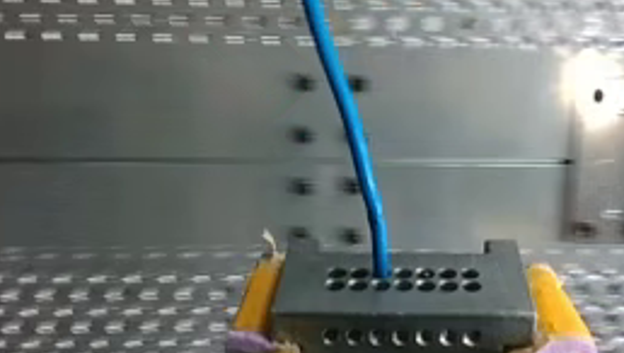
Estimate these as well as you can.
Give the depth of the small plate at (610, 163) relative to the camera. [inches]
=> 16 inches
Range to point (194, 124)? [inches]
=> 17 inches
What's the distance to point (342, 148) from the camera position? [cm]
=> 43 centimetres
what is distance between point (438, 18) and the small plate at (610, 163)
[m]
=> 0.13 metres
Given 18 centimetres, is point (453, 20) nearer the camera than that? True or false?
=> false
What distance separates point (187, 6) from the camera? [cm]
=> 42 centimetres
